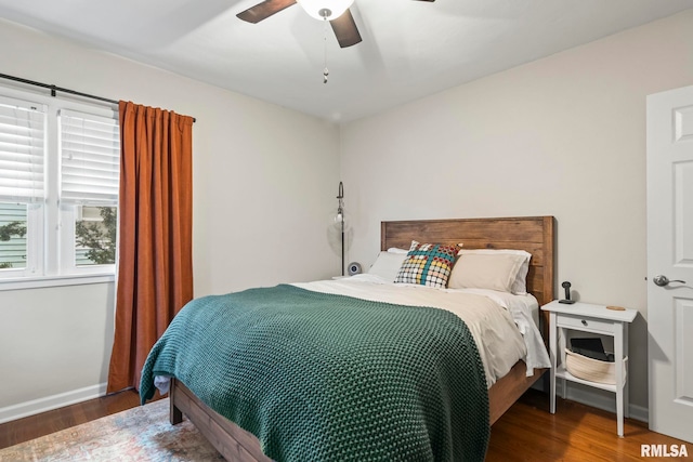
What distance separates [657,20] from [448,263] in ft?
6.71

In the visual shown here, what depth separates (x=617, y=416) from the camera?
199 centimetres

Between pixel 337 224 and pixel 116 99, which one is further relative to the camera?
pixel 337 224

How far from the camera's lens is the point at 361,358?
3.85ft

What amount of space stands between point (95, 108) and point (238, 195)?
127 centimetres

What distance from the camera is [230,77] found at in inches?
117

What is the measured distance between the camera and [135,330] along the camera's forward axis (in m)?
2.60

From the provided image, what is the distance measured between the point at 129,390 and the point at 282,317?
191 cm

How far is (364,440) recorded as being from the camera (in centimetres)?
101

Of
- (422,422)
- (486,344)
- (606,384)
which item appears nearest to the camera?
(422,422)

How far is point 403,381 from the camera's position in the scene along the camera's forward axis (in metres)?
1.15

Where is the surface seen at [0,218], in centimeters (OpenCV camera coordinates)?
(-226, -9, 222)

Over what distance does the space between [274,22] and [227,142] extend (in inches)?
53.6

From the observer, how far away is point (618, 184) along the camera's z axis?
2.29m

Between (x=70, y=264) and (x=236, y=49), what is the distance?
199cm

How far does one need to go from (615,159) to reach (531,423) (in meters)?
1.83

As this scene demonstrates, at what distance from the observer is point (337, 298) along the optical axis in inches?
84.5

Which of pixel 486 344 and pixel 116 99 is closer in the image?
pixel 486 344

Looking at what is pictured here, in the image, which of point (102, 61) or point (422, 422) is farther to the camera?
point (102, 61)

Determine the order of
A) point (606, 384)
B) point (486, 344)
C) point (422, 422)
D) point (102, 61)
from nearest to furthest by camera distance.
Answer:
point (422, 422)
point (486, 344)
point (606, 384)
point (102, 61)

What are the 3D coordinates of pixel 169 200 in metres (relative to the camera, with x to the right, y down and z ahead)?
(-1.44, -0.25, 2.77)

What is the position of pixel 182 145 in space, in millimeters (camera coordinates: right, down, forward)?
(-1387, -723, 2875)

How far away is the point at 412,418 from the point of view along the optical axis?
1.09 m
